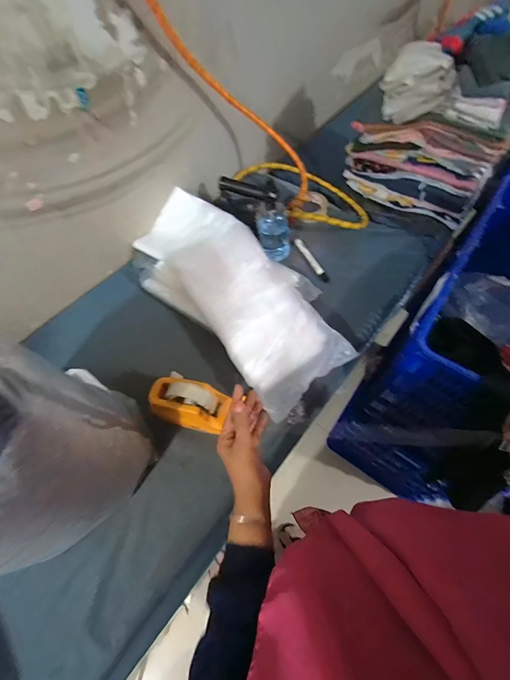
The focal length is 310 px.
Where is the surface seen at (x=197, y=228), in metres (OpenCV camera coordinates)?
(-0.144, -0.278, 0.771)

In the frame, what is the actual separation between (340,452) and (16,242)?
49.82 inches

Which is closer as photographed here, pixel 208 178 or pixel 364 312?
pixel 364 312

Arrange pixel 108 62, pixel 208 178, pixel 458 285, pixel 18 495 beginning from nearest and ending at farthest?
pixel 18 495 → pixel 108 62 → pixel 208 178 → pixel 458 285

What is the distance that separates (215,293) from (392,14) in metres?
1.503

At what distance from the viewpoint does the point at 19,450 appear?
26.2 cm

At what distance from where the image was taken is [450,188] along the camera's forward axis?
0.782 metres

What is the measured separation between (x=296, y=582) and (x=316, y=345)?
1.348 feet

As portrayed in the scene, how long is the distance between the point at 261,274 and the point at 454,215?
1.878 ft

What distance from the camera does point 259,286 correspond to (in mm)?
670

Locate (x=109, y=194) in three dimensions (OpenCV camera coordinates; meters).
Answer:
(-0.322, -0.322, 0.688)

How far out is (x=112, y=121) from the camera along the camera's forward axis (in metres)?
0.591

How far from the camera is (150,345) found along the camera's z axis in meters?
0.749

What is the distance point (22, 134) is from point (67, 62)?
0.435 ft

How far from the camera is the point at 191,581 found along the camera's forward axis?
521 mm

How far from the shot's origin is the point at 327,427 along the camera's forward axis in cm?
144.6

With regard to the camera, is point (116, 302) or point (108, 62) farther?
point (116, 302)

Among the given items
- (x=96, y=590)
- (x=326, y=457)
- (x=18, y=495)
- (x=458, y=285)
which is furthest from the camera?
(x=326, y=457)

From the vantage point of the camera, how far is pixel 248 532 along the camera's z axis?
0.356 m

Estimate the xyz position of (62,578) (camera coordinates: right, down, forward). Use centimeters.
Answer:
(-30.2, 37.5, 48.1)

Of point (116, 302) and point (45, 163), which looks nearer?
point (45, 163)

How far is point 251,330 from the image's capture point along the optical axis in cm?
63.3

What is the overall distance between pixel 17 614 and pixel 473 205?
125.2 centimetres
